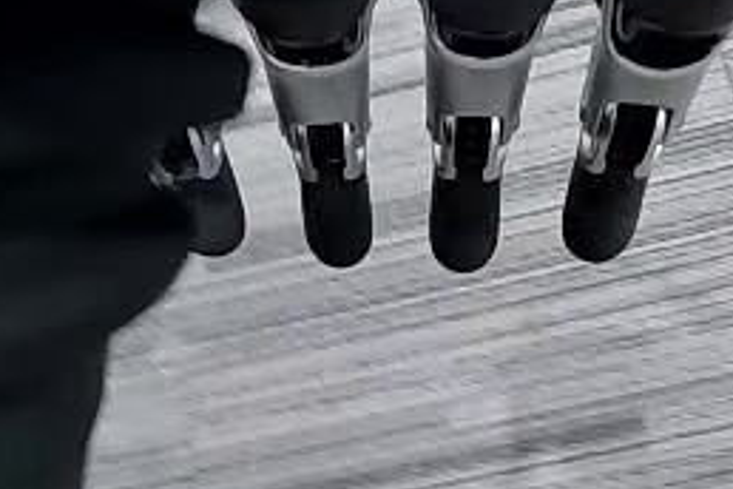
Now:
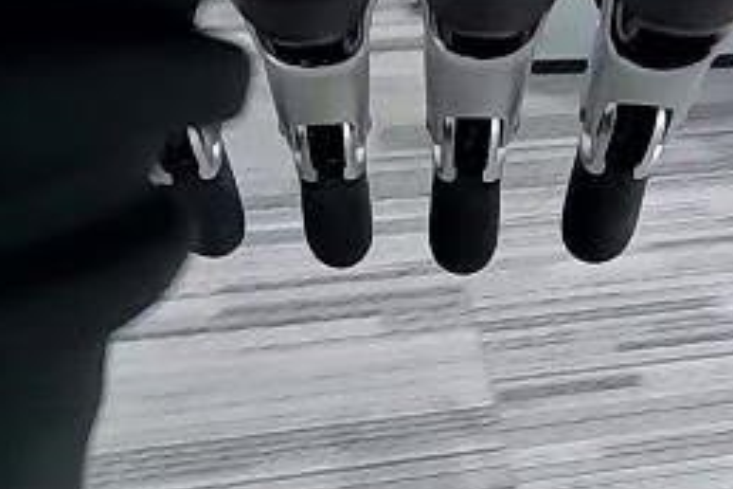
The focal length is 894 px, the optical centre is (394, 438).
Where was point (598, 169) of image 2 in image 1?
on the gripper
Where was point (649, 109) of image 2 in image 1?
on the gripper
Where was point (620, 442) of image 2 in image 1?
out of view
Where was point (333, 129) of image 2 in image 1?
on the gripper
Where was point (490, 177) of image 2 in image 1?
on the gripper
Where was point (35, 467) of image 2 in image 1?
on the gripper
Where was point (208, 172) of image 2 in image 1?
on the gripper
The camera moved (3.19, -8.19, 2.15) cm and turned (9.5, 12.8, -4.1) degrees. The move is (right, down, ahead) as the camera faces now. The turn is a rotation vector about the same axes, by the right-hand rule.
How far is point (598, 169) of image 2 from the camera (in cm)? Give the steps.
In image 1: it moves with the camera, so can't triangulate
Estimated depth: about 15.8 cm
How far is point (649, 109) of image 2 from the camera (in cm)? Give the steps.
In image 1: it moves with the camera, so can't triangulate
Estimated depth: about 13.7 cm
